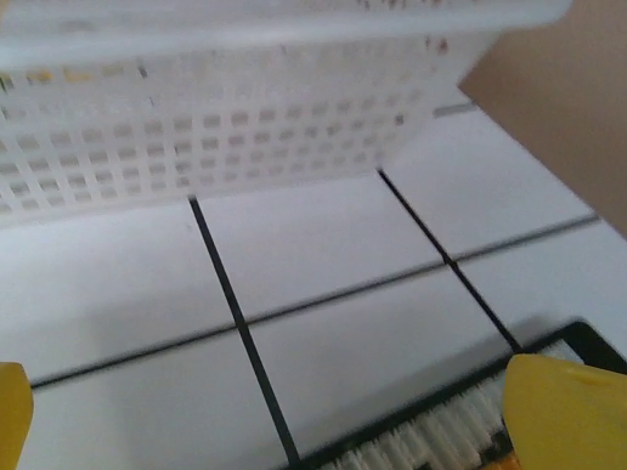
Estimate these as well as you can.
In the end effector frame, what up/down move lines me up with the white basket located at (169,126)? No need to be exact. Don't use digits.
Up two centimetres.
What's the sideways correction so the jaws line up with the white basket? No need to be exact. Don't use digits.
Left three centimetres.
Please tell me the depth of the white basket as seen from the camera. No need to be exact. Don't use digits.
Seventeen centimetres.
